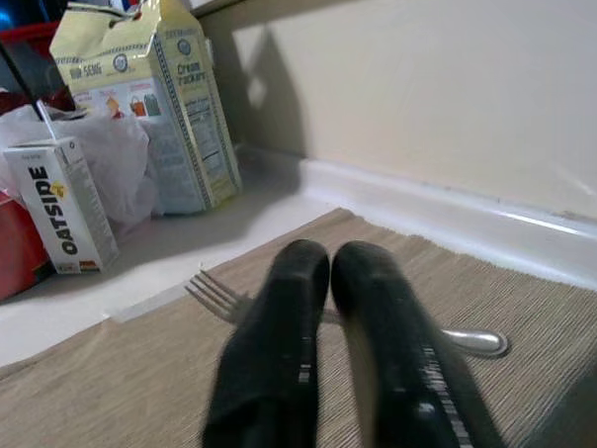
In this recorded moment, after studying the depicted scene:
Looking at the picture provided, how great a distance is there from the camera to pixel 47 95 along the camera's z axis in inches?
17.54

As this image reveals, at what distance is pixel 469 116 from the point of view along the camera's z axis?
26.2 centimetres

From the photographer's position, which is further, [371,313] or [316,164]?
[316,164]

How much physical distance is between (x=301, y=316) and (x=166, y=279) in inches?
11.06

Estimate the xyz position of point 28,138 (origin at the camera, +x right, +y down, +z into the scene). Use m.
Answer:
(-0.224, -0.070, 0.324)

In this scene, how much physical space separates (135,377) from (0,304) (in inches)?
7.80

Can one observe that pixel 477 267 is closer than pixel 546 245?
No

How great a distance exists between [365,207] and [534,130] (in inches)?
6.28

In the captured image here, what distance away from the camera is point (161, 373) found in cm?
22.7

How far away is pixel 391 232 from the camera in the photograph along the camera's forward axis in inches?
12.87

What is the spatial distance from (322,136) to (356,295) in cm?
34.6

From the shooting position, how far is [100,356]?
250 mm

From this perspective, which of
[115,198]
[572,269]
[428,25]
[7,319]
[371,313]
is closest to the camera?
[371,313]

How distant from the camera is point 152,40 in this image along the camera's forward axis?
358 millimetres

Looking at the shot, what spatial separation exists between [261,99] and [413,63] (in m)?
0.236

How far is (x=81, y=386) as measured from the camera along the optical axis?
8.99 inches

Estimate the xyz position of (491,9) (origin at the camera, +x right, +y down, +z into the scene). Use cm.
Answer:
(11.0, -12.2, 22.6)

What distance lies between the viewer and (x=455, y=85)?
0.864ft

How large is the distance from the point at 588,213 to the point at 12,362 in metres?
0.371

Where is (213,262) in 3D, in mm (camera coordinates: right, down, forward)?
(-73, 33, 337)

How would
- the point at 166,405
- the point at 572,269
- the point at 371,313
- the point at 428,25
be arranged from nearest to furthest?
the point at 371,313 → the point at 166,405 → the point at 572,269 → the point at 428,25

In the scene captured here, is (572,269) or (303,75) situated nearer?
(572,269)

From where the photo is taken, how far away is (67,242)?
0.345 meters
